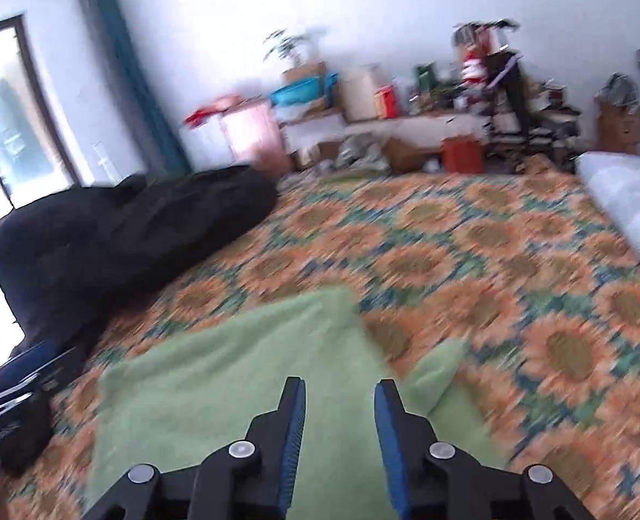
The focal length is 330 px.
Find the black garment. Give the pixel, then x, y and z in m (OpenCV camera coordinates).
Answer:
(126, 234), at (-0.234, -0.036, 0.349)

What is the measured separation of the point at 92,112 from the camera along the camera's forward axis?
2.018 metres

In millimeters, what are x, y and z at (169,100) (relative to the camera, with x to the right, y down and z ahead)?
(-1320, -1434, 2450)

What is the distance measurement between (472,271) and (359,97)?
1849 millimetres

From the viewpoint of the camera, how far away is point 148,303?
342 millimetres

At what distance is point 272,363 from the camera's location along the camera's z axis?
219 mm

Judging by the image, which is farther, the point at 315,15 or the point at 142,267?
the point at 315,15

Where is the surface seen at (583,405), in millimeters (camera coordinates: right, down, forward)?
(173, 90, 148)

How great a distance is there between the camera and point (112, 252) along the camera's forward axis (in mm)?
340

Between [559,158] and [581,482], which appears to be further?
[559,158]

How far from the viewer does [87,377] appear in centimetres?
26.5

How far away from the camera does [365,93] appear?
179.0 cm

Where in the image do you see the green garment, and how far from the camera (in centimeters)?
(245, 396), 20.2 centimeters

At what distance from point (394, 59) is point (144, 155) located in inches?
83.80

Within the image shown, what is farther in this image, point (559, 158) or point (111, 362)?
point (559, 158)

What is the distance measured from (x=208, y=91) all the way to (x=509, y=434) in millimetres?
2856

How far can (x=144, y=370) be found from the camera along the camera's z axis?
23.8 cm

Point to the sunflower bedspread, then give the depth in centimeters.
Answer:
[548, 299], 22.1 centimeters

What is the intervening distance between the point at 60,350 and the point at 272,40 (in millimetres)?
2420

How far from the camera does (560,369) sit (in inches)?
6.85
